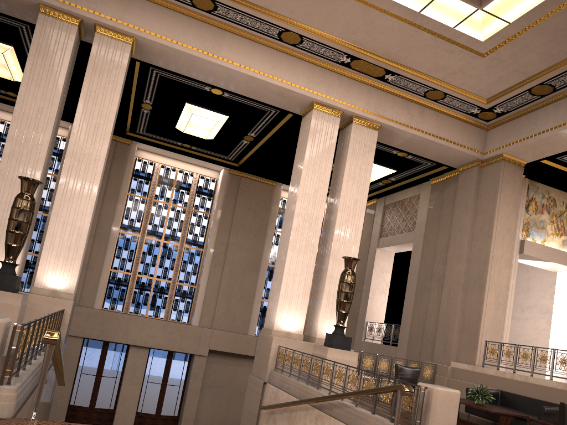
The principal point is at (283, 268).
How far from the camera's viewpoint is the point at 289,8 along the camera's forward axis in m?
9.58

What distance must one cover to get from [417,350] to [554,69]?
760cm

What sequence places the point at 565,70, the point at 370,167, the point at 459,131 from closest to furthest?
the point at 565,70 < the point at 370,167 < the point at 459,131

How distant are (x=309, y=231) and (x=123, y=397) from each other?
8879 millimetres

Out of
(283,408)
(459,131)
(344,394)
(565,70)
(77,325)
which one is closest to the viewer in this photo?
(344,394)

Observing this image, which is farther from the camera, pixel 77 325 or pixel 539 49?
pixel 77 325

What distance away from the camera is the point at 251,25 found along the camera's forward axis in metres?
10.2

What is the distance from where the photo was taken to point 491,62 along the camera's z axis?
10.1 metres

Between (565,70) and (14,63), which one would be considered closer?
(565,70)

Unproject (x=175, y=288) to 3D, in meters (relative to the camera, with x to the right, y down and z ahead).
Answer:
(-3.79, 0.69, 17.10)

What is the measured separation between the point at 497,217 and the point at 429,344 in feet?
12.3

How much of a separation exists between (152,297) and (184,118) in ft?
20.8

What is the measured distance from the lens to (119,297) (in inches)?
648

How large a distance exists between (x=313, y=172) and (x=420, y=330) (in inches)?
225

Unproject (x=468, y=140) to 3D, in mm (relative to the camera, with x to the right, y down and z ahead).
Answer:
(4727, -3259, 12451)

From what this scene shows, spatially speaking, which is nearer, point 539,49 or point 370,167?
point 539,49

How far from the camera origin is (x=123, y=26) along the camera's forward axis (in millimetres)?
9612

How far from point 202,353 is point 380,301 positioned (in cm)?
634

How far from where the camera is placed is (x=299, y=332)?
10.8m

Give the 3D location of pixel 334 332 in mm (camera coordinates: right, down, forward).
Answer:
(1010, 1260, 9623)

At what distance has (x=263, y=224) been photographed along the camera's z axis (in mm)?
17680

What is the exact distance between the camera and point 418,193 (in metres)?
15.4

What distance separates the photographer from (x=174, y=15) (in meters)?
9.98
